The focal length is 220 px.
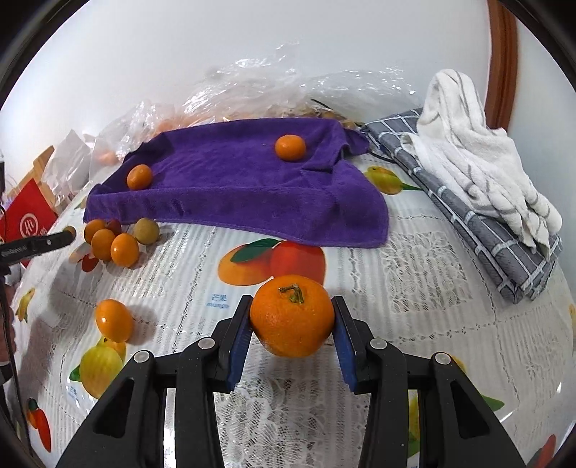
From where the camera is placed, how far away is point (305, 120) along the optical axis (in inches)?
11.80

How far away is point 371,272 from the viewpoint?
158 mm

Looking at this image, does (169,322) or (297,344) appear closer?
(297,344)

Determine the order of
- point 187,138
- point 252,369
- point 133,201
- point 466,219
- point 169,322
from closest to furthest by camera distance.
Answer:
point 252,369
point 169,322
point 466,219
point 133,201
point 187,138

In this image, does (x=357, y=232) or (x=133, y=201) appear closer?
(x=357, y=232)

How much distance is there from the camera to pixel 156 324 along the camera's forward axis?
134 mm

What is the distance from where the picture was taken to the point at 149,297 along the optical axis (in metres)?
0.15

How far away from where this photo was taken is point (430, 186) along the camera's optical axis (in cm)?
20.1

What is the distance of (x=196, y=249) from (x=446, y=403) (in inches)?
7.78

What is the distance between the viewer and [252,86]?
33.2 centimetres

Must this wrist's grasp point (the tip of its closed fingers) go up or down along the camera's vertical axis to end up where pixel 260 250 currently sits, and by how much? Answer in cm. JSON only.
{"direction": "up", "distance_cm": 3.3}

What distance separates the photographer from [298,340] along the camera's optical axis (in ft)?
0.29

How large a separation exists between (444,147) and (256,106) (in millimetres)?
298

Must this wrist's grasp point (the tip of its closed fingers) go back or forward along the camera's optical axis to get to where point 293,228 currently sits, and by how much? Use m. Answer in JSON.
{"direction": "forward", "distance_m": 0.048}

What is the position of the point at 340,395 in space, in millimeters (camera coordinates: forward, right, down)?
(103, 27, 85)

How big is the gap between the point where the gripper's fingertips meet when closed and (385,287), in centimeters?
6.9

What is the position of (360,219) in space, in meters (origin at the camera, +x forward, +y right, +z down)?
(0.169, 0.054, -0.021)

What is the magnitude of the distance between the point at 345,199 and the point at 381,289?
7.2 cm

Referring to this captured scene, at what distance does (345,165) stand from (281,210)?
74 millimetres

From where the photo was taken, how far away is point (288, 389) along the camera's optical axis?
0.11 meters

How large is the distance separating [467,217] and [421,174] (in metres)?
0.08

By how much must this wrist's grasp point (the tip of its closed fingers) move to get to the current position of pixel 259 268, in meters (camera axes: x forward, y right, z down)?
(0.037, -0.026, -0.019)

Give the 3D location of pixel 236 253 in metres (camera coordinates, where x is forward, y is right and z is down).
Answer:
(0.177, -0.046, 0.007)

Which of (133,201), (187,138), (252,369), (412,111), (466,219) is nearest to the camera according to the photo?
(252,369)

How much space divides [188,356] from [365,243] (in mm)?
147

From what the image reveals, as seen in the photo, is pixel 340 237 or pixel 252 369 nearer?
pixel 252 369

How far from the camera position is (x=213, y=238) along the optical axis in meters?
0.19
